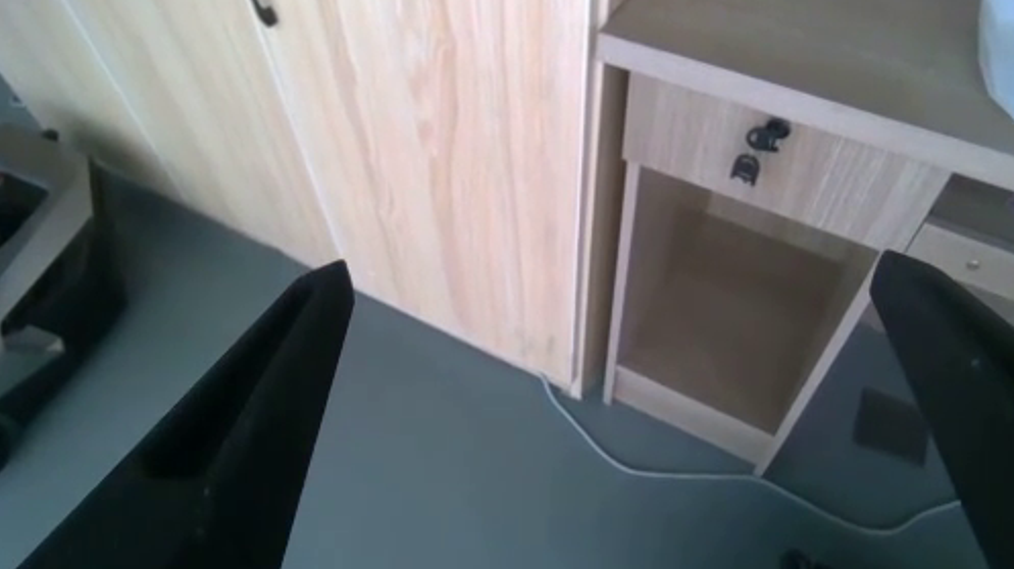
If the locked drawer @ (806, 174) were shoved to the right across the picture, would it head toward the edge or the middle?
The edge

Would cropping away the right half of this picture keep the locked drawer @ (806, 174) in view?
No

